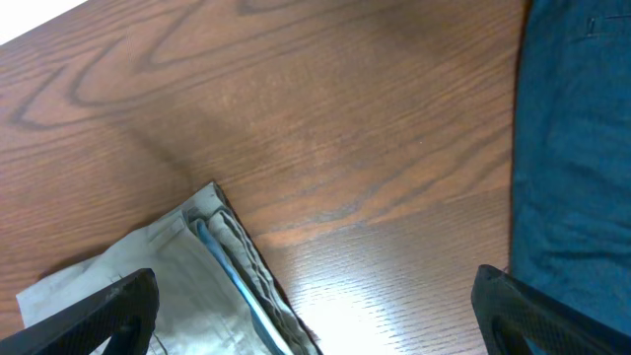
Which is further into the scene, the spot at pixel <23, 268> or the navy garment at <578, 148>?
The spot at pixel <23, 268>
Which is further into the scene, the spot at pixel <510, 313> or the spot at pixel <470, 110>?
The spot at pixel <470, 110>
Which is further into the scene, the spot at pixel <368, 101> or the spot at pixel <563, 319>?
The spot at pixel <368, 101>
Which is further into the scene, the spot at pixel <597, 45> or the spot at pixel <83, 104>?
The spot at pixel <83, 104>
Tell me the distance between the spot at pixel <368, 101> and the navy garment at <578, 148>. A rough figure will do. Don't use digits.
Seven inches
